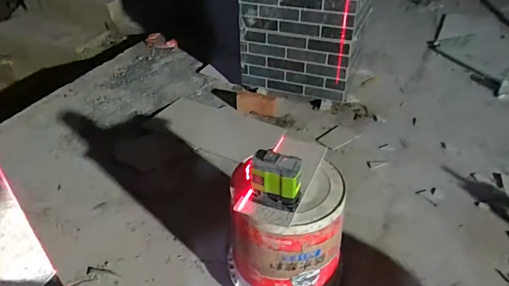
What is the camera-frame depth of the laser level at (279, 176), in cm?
81.6
